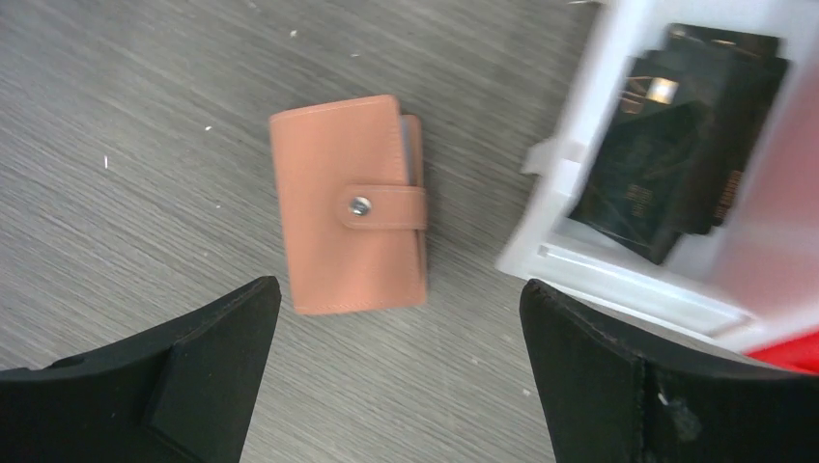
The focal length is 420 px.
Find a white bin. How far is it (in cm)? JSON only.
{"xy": [729, 293], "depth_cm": 19.5}
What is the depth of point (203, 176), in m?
0.244
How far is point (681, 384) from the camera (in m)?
0.063
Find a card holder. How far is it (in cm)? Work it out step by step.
Pixel: (351, 203)
Opposite edges: (342, 101), (365, 309)
Apparent size = √((365 - 342)² + (309 - 101)²) = 209 px
True size ≈ 10.3 cm
Depth = focal length × true size / apparent size = 420 × 10.3 / 209 = 20.7 cm
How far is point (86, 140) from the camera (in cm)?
24.9
